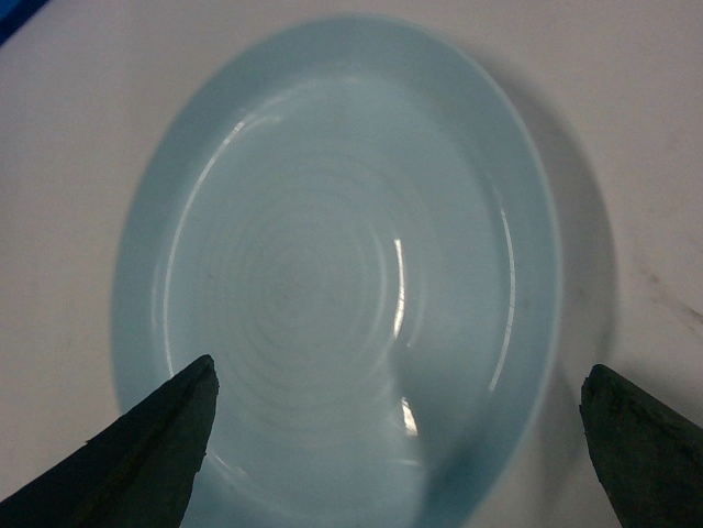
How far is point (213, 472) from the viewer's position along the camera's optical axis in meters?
0.168

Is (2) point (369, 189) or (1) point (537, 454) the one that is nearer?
(1) point (537, 454)

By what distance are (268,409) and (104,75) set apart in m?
0.231

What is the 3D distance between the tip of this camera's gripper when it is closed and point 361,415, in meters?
0.046

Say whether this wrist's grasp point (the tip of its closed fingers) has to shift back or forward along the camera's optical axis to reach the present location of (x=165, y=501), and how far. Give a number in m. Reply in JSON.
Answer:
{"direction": "back", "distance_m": 0.022}

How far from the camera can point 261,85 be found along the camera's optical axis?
184 millimetres

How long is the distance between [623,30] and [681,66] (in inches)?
0.73

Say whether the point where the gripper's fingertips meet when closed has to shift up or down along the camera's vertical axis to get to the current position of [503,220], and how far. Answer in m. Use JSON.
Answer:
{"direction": "up", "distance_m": 0.038}

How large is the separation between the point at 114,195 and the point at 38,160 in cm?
11.0

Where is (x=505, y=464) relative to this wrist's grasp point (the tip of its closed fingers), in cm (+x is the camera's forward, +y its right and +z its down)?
(1.0, 2.8, 2.5)

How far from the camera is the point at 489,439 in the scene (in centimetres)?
11.8

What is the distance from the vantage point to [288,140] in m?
0.175

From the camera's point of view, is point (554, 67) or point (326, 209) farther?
point (326, 209)

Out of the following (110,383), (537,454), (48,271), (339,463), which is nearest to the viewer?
(537,454)

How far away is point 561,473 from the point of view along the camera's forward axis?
0.357ft

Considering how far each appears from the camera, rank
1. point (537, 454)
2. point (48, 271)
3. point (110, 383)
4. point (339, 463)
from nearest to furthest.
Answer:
point (537, 454) → point (339, 463) → point (110, 383) → point (48, 271)

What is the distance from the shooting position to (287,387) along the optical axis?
158 mm

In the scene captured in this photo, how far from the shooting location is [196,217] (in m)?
0.197

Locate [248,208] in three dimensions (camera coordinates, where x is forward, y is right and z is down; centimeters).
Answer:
(18.1, -4.5, -2.7)

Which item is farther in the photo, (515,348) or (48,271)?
(48,271)

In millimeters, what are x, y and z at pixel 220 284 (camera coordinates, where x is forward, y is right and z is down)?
(184, -58, 4)

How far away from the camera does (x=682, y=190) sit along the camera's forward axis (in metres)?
0.107

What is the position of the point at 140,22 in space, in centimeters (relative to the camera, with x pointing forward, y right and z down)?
(25.0, -12.6, -14.5)

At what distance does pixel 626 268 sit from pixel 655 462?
0.050 m

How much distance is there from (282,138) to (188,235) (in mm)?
64

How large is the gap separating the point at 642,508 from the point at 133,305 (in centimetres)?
20.5

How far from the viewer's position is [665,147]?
4.34 inches
